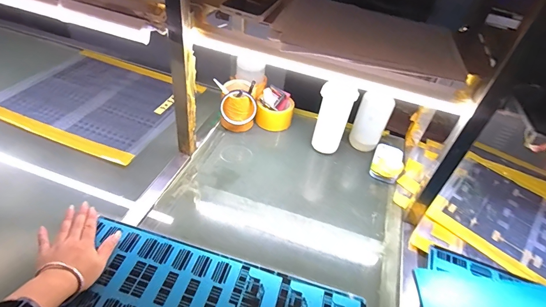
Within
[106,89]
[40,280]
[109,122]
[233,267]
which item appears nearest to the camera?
[40,280]

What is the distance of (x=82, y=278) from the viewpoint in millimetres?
465

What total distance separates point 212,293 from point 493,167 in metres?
0.730

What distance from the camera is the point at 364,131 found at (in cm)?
77.7

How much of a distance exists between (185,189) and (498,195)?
0.694 meters

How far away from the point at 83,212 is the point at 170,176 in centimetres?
16.9

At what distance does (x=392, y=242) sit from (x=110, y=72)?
0.829 m

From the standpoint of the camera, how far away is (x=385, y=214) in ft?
2.238

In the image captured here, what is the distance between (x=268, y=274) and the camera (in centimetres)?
55.0

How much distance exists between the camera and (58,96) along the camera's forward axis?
31.07 inches

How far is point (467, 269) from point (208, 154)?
562 mm

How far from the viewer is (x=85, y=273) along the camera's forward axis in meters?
0.485

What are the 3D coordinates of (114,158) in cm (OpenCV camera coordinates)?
(-32.5, 1.1, 67.6)

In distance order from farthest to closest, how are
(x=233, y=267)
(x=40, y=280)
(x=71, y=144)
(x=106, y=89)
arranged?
1. (x=106, y=89)
2. (x=71, y=144)
3. (x=233, y=267)
4. (x=40, y=280)

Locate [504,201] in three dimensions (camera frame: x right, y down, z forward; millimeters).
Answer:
(516, 107, 735)

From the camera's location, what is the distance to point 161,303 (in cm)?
49.4

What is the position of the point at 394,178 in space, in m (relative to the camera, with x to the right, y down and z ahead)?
(0.272, 0.057, 0.738)

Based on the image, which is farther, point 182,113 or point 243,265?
point 182,113

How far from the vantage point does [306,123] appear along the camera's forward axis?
829 mm

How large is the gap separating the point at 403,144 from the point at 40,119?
85.7cm

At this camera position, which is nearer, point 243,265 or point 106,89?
point 243,265

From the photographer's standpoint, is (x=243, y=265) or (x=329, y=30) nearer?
(x=243, y=265)

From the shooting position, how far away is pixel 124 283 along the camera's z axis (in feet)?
1.660
